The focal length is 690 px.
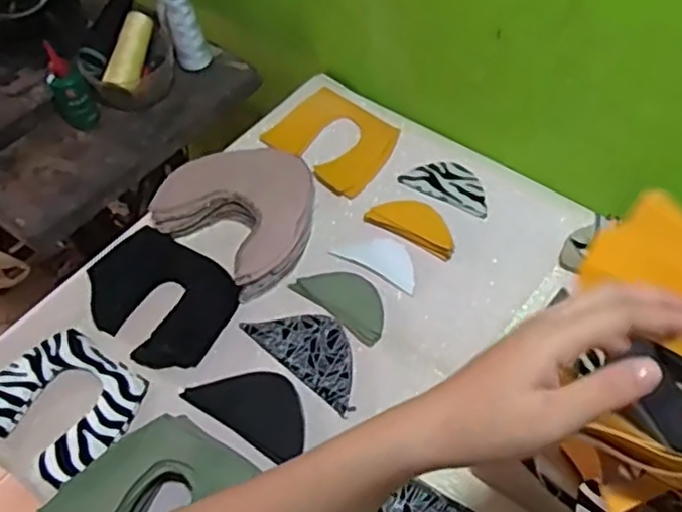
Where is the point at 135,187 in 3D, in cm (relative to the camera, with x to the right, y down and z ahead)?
(-26.4, -8.6, 91.7)

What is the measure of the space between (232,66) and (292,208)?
298 mm

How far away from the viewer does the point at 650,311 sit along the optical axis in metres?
0.30

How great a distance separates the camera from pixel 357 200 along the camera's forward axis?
32.45 inches

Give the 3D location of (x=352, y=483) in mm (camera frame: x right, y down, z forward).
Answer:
(6, 110, 328)

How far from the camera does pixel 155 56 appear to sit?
0.97 meters

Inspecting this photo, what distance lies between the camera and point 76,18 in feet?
3.42

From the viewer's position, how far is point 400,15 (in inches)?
31.28

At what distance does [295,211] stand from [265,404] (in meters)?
0.23

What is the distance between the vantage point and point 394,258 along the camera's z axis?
76.8 centimetres

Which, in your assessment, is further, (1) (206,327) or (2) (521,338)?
(1) (206,327)

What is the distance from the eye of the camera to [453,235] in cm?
77.5

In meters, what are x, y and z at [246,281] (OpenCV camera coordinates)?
(-0.101, 0.029, 0.754)

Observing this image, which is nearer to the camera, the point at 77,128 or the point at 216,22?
the point at 77,128

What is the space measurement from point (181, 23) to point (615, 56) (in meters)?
0.57

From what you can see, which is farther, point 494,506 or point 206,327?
point 206,327

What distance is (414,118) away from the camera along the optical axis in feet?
2.92

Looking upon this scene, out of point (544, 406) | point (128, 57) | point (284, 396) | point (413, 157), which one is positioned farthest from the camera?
point (128, 57)

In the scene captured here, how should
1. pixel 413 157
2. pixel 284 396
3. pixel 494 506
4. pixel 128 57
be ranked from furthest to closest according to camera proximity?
pixel 128 57 > pixel 413 157 > pixel 284 396 > pixel 494 506

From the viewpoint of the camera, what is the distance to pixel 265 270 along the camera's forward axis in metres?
0.76

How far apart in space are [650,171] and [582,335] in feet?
1.37

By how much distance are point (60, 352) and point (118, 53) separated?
0.42 meters
